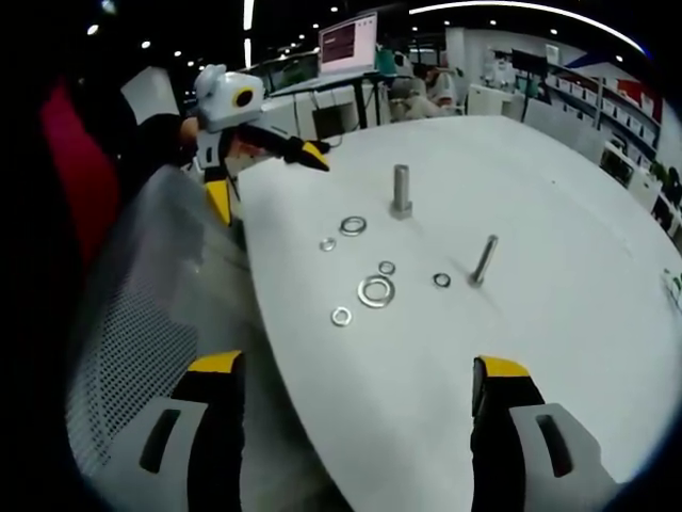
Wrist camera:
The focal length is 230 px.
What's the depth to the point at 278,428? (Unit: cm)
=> About 14.1 cm.
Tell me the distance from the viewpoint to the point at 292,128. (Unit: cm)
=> About 172.4 cm.
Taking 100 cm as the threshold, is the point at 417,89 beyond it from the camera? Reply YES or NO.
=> YES.
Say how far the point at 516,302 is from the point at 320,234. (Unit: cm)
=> About 24.3 cm.
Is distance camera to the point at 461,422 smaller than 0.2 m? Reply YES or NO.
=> YES.
